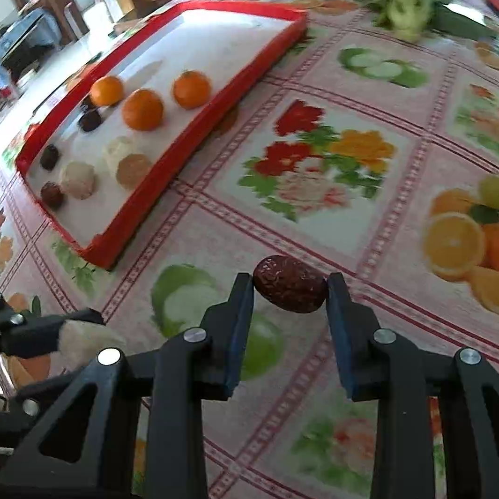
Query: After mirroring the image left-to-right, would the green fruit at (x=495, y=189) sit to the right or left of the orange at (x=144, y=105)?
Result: left
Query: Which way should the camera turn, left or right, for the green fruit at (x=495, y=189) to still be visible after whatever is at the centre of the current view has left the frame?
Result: right
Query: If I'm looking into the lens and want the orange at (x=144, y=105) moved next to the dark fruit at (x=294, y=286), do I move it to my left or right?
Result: left
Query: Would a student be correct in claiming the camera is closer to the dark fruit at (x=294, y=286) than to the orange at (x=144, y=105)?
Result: yes
